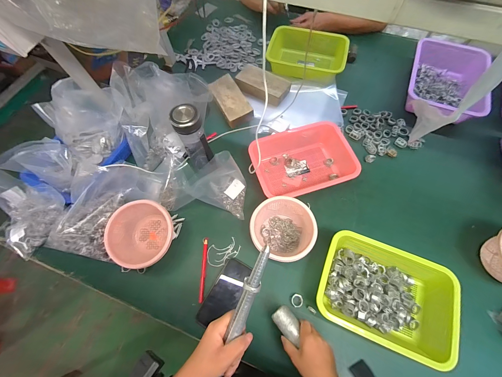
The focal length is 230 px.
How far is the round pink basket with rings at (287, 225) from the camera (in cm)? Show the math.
Opposite edges: (249, 229), (318, 229)
Actual span across the view ≈ 17.0 cm
Span in the image = 318 - 249 = 69 px
Depth = focal length · actual span / span in the image = 230 · 17.0 / 69 = 56.7 cm
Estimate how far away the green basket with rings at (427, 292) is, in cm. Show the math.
Opposite edges: (321, 273), (459, 328)
Actual span across the view ≈ 32.9 cm
Span in the image = √((459 - 321)² + (328 - 273)²) = 149 px
Depth = focal length · actual span / span in the image = 230 · 32.9 / 149 = 50.8 cm
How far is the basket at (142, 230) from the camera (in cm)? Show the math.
Opposite edges: (103, 236), (173, 236)
Actual span across the view ≈ 17.0 cm
Span in the image = 173 - 103 = 70 px
Depth = focal length · actual span / span in the image = 230 · 17.0 / 70 = 55.9 cm
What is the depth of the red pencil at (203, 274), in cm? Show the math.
Opposite edges: (206, 237), (200, 303)
Actual span across the view ≈ 16.2 cm
Span in the image = √((206 - 200)² + (303 - 237)²) = 66 px
Depth = focal length · actual span / span in the image = 230 · 16.2 / 66 = 56.5 cm
